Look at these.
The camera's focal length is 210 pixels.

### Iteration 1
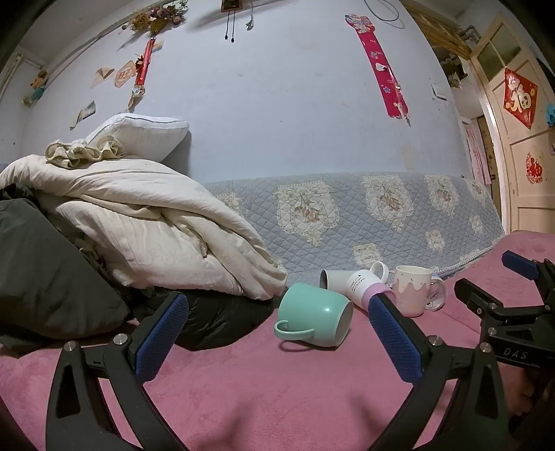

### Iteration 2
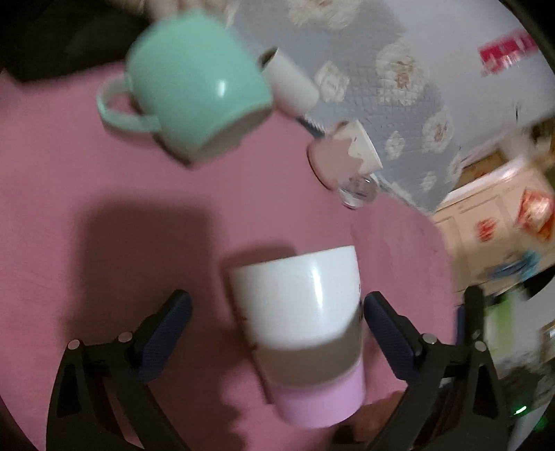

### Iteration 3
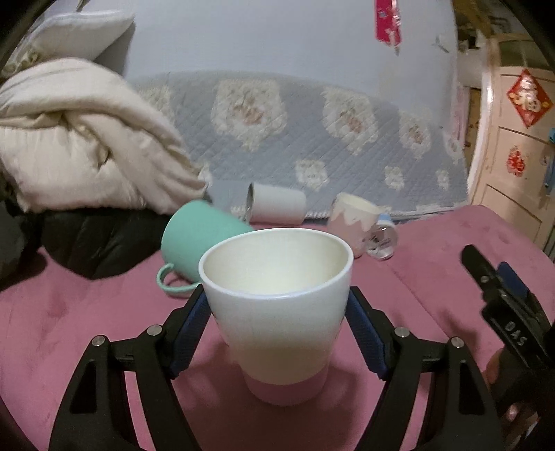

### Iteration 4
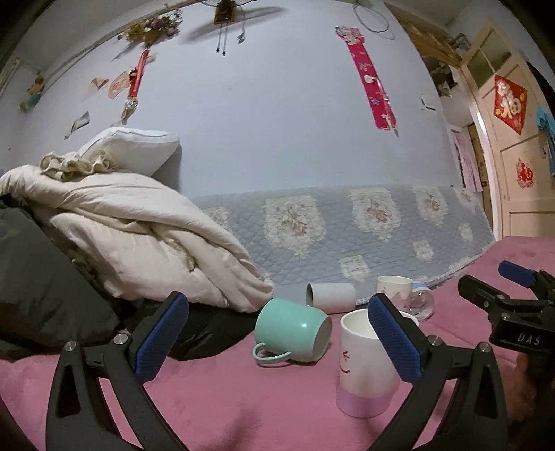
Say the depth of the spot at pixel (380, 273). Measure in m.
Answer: 0.586 m
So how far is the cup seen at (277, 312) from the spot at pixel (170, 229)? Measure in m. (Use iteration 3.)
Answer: 0.165 m
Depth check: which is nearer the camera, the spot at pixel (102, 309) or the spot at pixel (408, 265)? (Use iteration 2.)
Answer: the spot at pixel (102, 309)
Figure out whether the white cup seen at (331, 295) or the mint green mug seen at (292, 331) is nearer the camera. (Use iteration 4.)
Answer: the mint green mug
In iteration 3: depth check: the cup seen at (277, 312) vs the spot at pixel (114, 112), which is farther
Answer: the spot at pixel (114, 112)
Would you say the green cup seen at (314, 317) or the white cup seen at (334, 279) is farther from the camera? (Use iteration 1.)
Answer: the white cup
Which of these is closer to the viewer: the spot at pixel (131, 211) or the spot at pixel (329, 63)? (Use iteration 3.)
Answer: the spot at pixel (131, 211)
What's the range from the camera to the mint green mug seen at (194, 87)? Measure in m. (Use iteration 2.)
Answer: 0.090 m
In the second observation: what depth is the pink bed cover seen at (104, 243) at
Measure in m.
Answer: 0.086 m
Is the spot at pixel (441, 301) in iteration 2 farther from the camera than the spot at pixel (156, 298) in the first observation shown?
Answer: yes
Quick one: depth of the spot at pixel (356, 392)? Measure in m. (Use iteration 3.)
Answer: 0.144 m
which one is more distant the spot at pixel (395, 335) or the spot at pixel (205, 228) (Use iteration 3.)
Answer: the spot at pixel (205, 228)
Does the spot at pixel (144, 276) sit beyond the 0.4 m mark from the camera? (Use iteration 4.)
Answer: no
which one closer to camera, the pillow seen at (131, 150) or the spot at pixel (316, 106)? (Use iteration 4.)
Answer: the pillow seen at (131, 150)
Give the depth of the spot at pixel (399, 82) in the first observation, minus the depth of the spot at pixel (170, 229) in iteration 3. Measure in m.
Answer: 0.500 m
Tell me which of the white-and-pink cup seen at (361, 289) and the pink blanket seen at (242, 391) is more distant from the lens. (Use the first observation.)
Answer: the white-and-pink cup
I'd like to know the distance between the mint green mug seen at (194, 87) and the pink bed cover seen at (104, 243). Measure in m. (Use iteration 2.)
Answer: 0.097 m
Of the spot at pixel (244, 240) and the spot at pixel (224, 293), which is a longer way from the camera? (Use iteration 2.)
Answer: the spot at pixel (244, 240)
